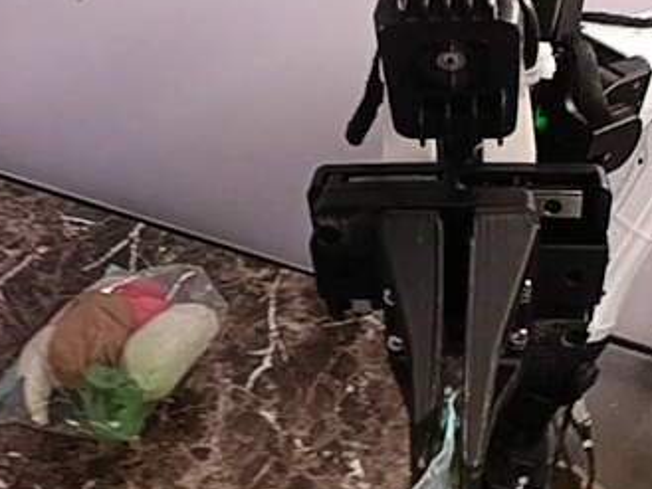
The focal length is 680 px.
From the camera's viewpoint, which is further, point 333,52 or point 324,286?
point 333,52

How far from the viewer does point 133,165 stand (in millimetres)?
826

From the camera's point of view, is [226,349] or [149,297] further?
[226,349]

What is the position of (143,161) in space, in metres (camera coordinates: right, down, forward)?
(-0.225, -0.104, 0.819)

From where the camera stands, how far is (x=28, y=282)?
645mm

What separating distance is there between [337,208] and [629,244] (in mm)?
399

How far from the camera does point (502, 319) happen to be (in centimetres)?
18.2

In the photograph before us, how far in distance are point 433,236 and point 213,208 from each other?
660 millimetres

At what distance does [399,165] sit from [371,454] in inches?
16.54

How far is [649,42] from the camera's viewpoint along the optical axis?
1.172 feet

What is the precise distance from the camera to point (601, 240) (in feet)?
0.709

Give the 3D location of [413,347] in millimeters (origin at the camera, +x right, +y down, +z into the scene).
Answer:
(24, 28, 184)

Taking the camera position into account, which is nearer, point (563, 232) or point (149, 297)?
point (563, 232)

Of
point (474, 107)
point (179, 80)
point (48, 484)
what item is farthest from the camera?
point (179, 80)

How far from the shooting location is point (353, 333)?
0.719 metres

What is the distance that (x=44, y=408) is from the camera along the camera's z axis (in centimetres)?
50.3

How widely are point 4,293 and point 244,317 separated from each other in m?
0.247

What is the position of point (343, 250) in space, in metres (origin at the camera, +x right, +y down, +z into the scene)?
(0.006, 0.002, 0.224)

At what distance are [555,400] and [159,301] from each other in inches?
14.48

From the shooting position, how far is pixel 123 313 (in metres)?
0.505

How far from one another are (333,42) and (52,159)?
15.94 inches

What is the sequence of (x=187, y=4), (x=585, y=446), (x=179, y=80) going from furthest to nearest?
1. (x=179, y=80)
2. (x=187, y=4)
3. (x=585, y=446)

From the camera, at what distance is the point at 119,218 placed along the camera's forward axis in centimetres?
78.1
